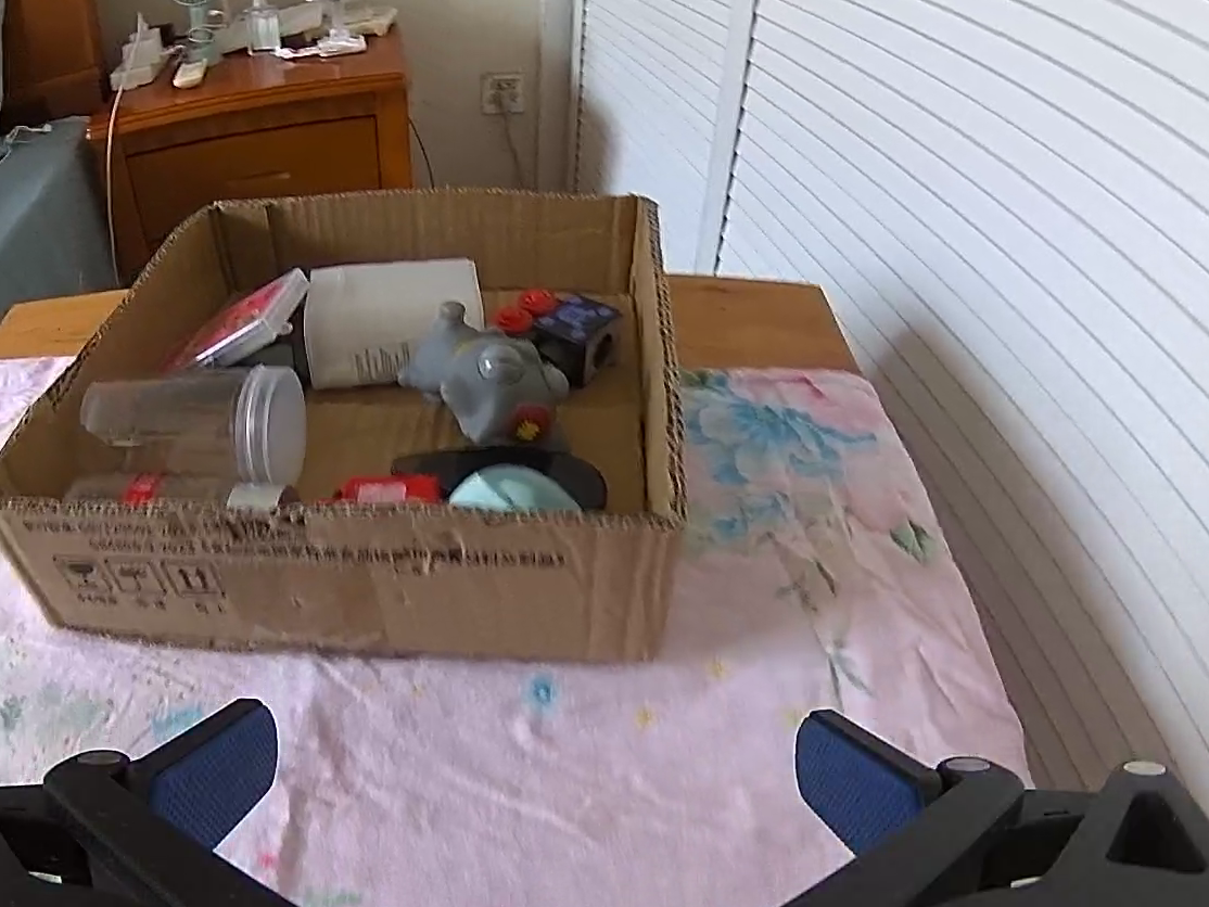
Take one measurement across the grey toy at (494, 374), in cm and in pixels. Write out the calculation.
Physical span ≈ 4.1 cm
Edge pixels: (461, 428), (516, 340)
Span in pixels = √((516 − 461)² + (428 − 340)²) = 104 px
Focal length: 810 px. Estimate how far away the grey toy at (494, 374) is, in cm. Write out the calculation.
Depth = focal length × physical span / span in pixels = 810 × 4.1 / 104 = 31.9 cm
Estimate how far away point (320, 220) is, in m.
0.419
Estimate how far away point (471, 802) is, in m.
0.257
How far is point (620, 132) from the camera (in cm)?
117.6
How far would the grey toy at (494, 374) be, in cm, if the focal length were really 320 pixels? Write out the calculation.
Depth = focal length × physical span / span in pixels = 320 × 4.1 / 104 = 12.6 cm
